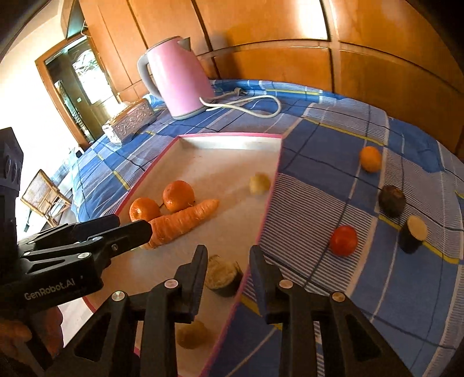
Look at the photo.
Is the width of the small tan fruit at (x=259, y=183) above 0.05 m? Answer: No.
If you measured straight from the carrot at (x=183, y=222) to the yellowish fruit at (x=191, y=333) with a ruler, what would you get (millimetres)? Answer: My estimate is 113 mm.
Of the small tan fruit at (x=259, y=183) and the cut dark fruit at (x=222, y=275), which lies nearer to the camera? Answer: It's the cut dark fruit.
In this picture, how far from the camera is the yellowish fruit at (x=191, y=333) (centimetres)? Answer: Its depth is about 11.3 cm.
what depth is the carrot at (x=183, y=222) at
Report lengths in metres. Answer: That's 0.185 m.
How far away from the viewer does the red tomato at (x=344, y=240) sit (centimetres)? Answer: Approximately 13.5 cm.
